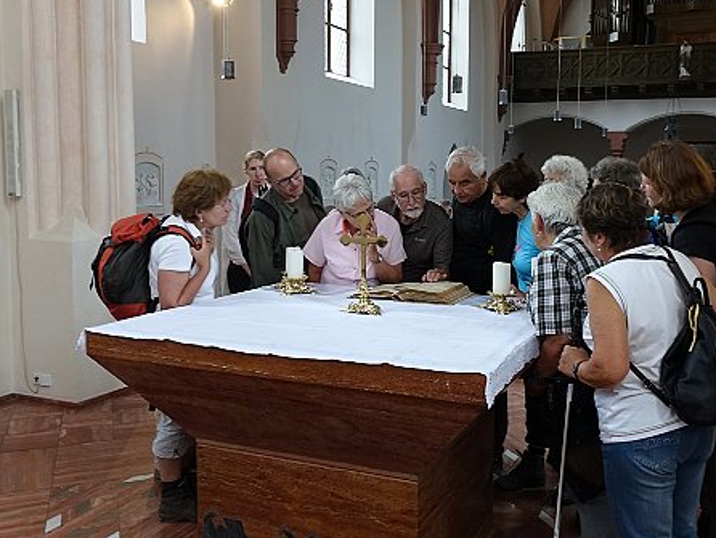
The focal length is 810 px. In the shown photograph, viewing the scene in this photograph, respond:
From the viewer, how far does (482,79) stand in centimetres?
1742

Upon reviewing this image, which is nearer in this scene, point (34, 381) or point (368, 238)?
point (368, 238)

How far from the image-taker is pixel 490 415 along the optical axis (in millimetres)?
3798

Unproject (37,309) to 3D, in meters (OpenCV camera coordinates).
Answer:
(-2.27, 0.28, 5.88)

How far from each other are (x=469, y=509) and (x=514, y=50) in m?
17.6

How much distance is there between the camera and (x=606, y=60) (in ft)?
57.7

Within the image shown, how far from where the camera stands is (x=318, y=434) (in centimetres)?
282

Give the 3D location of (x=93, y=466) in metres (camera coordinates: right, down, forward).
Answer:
(-1.50, 1.12, 4.71)

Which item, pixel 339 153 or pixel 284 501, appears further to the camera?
pixel 339 153

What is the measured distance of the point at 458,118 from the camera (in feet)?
52.9

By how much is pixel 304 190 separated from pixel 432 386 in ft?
8.86

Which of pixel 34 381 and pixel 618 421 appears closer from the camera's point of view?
pixel 618 421

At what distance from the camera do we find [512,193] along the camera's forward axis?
383cm

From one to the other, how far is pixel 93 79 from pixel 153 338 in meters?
3.49

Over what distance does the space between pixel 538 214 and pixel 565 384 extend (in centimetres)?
68

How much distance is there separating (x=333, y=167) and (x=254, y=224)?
21.3ft

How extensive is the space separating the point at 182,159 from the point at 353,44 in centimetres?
446

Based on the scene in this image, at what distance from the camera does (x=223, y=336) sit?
2918 millimetres

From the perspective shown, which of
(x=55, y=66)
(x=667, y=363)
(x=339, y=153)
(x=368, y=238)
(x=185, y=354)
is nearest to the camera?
(x=667, y=363)

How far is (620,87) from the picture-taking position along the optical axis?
695 inches

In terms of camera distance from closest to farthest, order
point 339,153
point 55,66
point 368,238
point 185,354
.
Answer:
point 185,354 < point 368,238 < point 55,66 < point 339,153

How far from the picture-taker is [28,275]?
5875mm

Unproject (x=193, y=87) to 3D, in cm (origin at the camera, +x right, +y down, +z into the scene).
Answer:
(-172, -191, 854)
